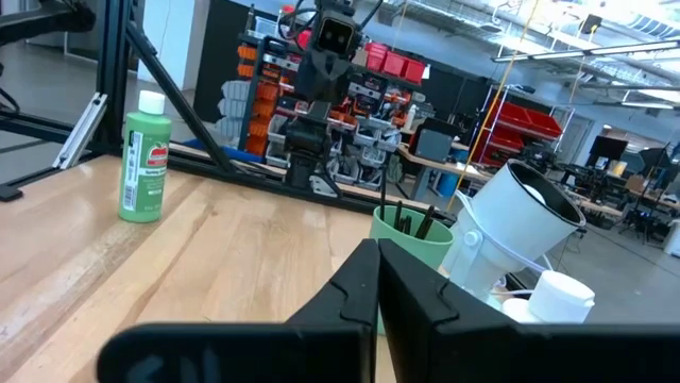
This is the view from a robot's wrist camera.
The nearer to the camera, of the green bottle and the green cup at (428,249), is the green cup.
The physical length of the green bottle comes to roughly 16.2 cm.
